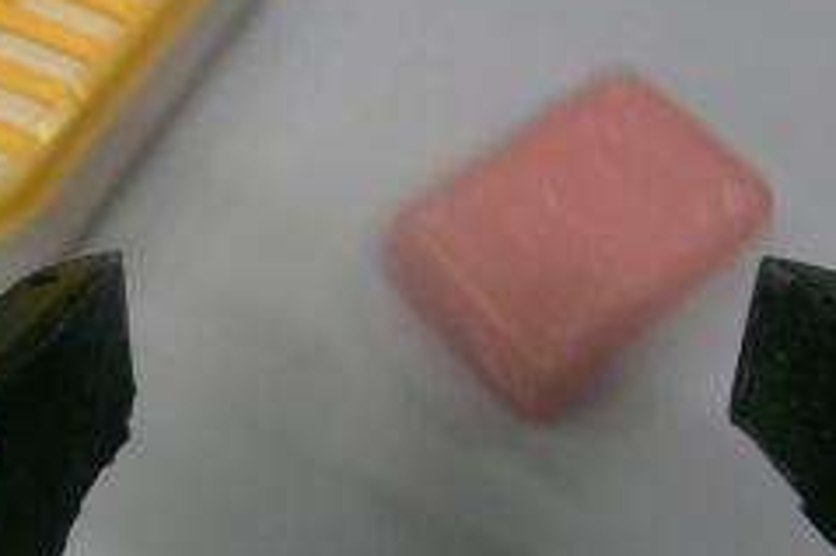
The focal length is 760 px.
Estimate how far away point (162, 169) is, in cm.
20.2
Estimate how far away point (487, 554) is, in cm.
15.9
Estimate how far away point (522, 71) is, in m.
0.220
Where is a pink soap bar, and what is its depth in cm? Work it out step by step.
Location: (564, 236)
Edge pixels: (501, 148), (654, 316)
Size in pixels = √((654 − 501)² + (316 − 148)²) = 227 px
Physical size ≈ 4.9 cm
Distance from the camera = focal length × physical size / size in pixels = 760 × 4.9 / 227 = 16.4 cm
